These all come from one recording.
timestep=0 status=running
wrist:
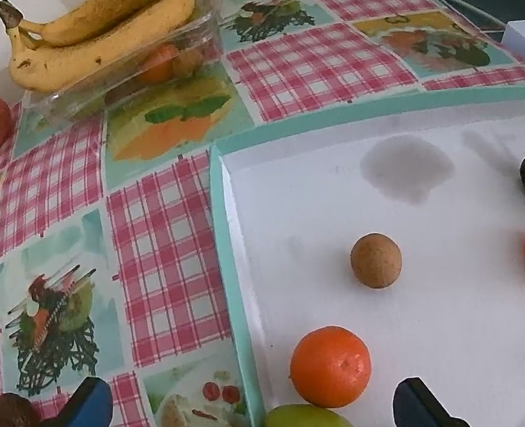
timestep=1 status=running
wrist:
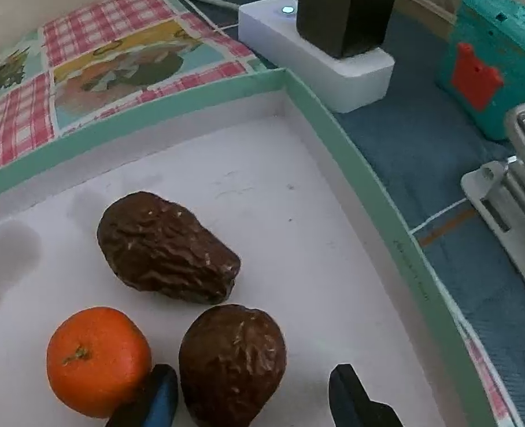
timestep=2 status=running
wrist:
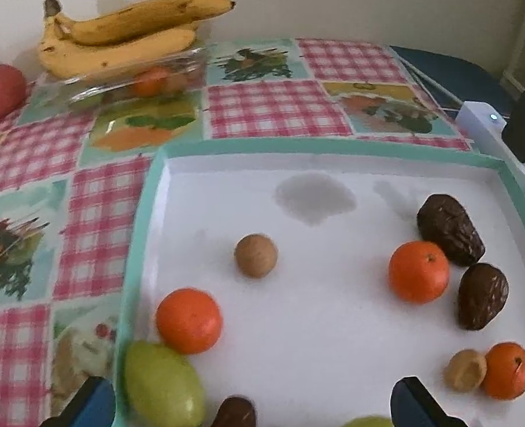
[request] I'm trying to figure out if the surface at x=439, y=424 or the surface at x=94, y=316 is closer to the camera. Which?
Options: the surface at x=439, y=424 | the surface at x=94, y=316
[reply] the surface at x=439, y=424
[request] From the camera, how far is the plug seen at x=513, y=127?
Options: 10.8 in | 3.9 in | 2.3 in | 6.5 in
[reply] 10.8 in
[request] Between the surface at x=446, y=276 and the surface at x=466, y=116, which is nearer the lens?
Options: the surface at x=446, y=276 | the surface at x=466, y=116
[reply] the surface at x=446, y=276
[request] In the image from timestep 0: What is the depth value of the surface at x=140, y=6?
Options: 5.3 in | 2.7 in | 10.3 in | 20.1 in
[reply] 10.3 in
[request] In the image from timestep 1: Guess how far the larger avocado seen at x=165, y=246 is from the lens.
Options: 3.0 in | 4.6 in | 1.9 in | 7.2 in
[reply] 4.6 in
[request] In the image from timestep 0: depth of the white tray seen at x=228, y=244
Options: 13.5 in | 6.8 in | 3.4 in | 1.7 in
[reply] 6.8 in
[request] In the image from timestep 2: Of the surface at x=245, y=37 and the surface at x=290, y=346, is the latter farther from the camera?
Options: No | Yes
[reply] No
